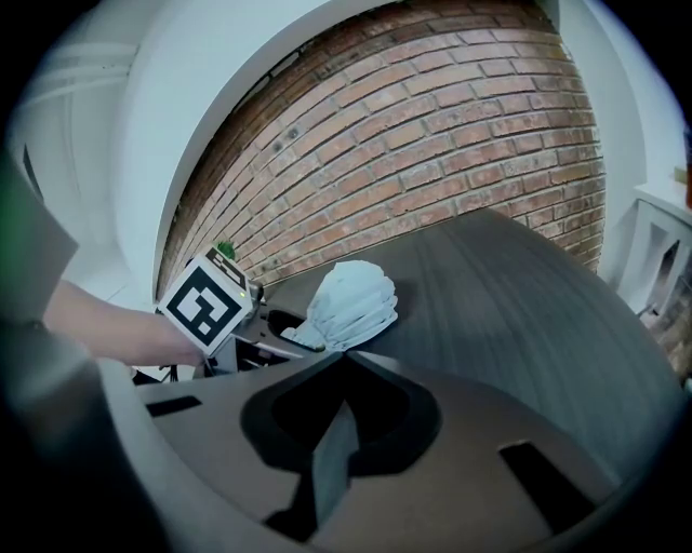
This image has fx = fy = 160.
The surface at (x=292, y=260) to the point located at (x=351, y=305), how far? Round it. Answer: 21 in.
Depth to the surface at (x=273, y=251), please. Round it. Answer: 27 in.
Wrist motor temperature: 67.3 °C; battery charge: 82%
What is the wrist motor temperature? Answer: 67.3 °C
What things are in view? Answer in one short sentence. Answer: A pale bundled cloth, a dark tabletop, a brick wall, a cube with a black and white marker, a person's arm and part of a gripper are in view.
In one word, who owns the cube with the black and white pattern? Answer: Unknown
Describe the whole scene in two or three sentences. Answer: A wide-angle camera looks across a dark table with a pale, bunched-up cloth on it, in front of a brick wall framed by white. On the left, a bare arm reaches in beside a device topped by a cube with a black and white marker. Part of the camera's own gripper fills the bottom of the view.
